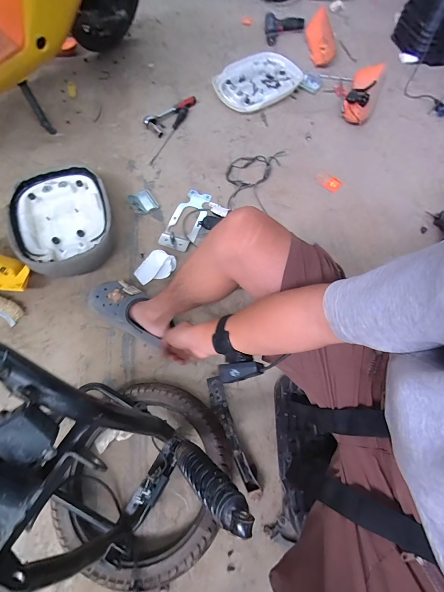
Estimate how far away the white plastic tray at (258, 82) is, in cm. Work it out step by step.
Edges: (219, 100), (294, 63)
Actual size ~ 37.0 cm
Size in the image = sqrt((294 - 219)**2 + (100 - 63)**2) = 84 px
Focal length ~ 290 px
Depth = focal length * actual size / size in the image = 290 * 37.0 / 84 = 127.7 cm
